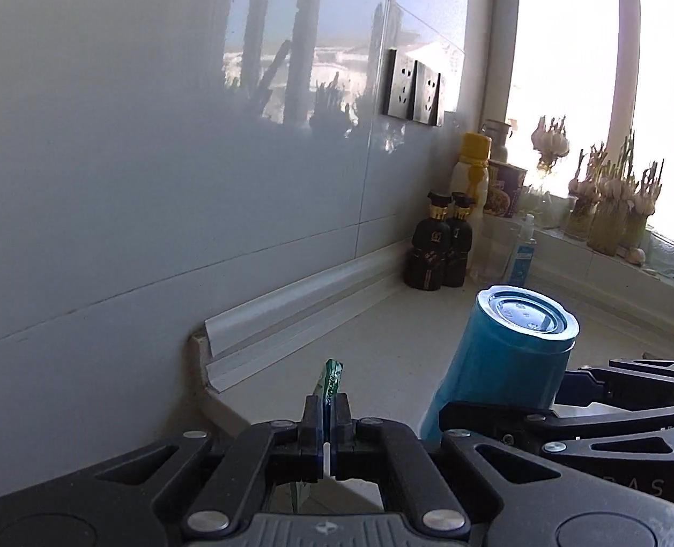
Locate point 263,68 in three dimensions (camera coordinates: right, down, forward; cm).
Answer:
(-6.3, -17.9, 30.2)

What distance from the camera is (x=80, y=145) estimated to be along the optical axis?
7.94 inches

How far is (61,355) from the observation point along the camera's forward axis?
0.23 m

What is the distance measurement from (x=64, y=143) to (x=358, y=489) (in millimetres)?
304

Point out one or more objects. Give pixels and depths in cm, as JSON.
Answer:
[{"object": "cup", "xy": [503, 360], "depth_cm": 13.9}]

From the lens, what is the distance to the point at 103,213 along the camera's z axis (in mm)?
231

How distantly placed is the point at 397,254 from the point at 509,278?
0.23 metres

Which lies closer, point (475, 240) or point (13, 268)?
point (13, 268)

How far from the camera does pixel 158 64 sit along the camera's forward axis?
0.23m

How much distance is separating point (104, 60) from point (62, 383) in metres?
0.23

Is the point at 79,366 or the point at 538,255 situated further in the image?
the point at 538,255

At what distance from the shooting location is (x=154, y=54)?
220mm

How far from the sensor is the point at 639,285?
559 millimetres

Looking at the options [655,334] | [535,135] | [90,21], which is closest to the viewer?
[90,21]

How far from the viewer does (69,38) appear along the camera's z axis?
0.17 meters

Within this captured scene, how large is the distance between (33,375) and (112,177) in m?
0.15

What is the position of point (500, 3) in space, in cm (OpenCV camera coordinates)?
(37.2, -62.3, 67.7)

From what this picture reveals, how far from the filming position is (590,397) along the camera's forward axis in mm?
158
